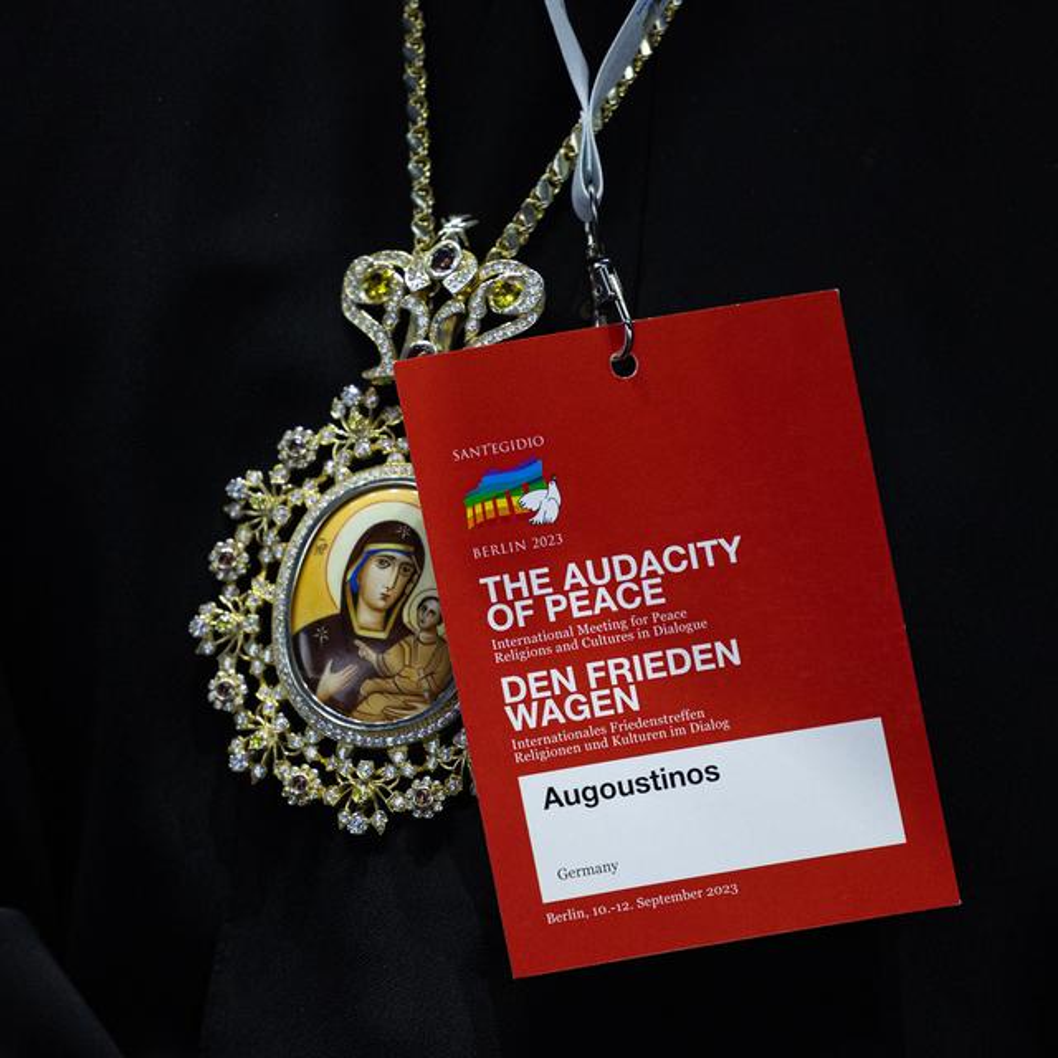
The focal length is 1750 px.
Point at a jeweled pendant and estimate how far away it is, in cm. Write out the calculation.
Pixel: (334, 627)
Edge pixels: (359, 830), (379, 280)
Span in pixels = √((379 − 359)² + (830 − 280)²) = 550 px
True span ≈ 13.5 cm
Depth = focal length × true span ÷ span in pixels = 1750 × 13.5 ÷ 550 = 43.0 cm
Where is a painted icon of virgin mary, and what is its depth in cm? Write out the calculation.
Pixel: (362, 615)
Edge pixels: (319, 700), (405, 524)
Span in pixels = √((405 − 319)² + (700 − 524)²) = 196 px
True span ≈ 4.7 cm
Depth = focal length × true span ÷ span in pixels = 1750 × 4.7 ÷ 196 = 42.0 cm
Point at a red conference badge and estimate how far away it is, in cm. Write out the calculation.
Pixel: (675, 635)
Edge pixels: (605, 333), (744, 933)
Span in pixels = √((744 − 605)² + (933 − 333)²) = 616 px
True span ≈ 14.0 cm
Depth = focal length × true span ÷ span in pixels = 1750 × 14.0 ÷ 616 = 39.8 cm
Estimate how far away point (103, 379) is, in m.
0.447
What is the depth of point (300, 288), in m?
0.448
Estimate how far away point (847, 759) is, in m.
0.398
